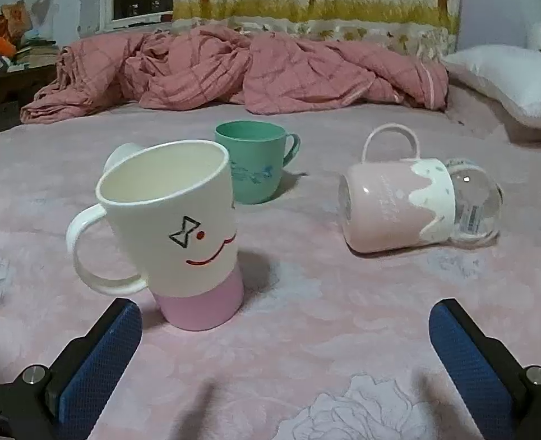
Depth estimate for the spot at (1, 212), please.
0.364 meters

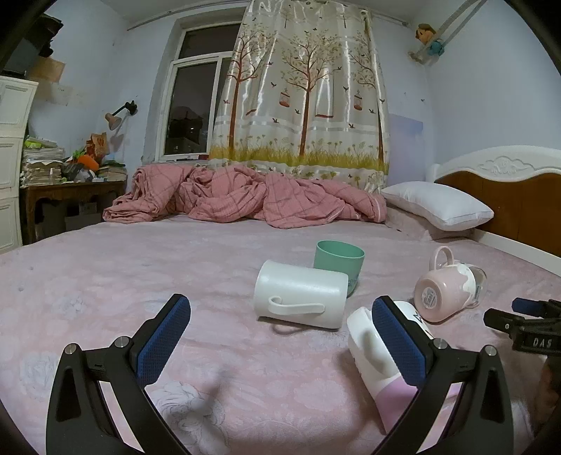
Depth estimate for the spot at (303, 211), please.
1.066 meters

